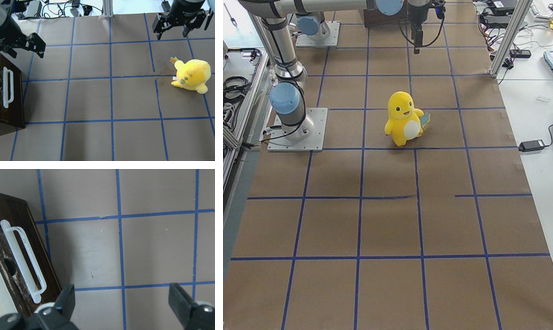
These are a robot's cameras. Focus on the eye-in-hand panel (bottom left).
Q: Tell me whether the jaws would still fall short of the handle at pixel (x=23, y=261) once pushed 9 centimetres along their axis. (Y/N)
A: Y
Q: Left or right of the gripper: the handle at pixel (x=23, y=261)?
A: left
